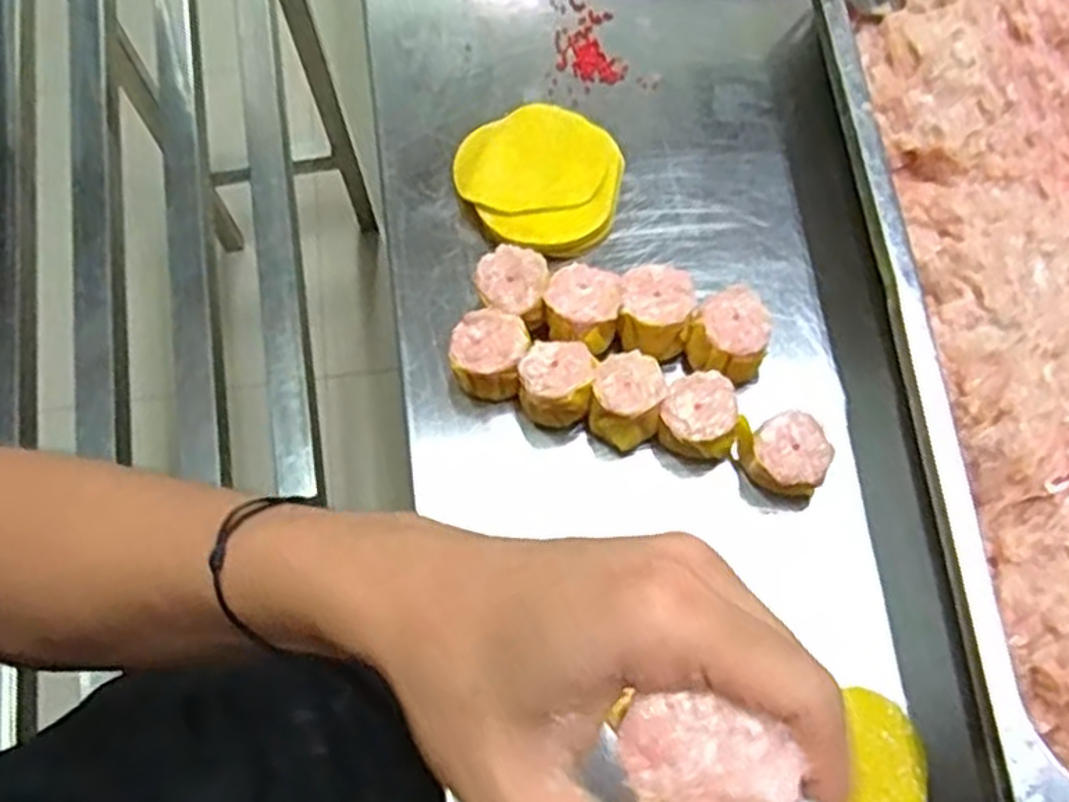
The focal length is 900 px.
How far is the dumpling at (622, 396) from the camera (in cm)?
43.2
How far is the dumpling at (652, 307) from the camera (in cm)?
44.7
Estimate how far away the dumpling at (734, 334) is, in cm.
44.6
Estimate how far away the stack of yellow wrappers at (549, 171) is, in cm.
48.2
